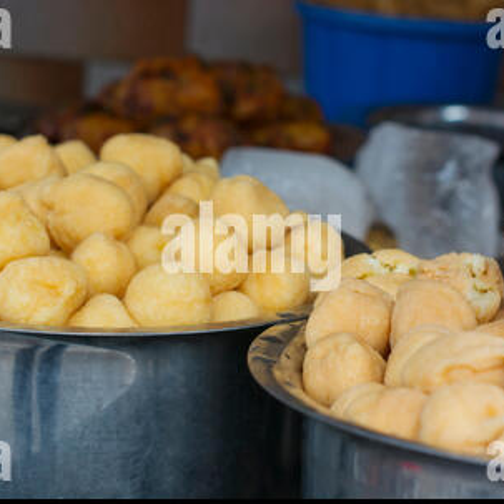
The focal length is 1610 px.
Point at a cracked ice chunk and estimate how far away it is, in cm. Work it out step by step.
Location: (306, 183)
Opposite edges: (228, 150), (373, 213)
Apparent span = √((373 - 228)² + (213 - 150)²) = 158 px
True span ≈ 14.4 cm
Depth = focal length · true span / apparent span = 1610 · 14.4 / 158 = 146.7 cm
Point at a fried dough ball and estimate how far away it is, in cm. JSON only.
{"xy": [463, 361], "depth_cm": 90.7}
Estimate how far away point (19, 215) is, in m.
1.09
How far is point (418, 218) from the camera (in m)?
1.56
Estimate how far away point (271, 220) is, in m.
1.16
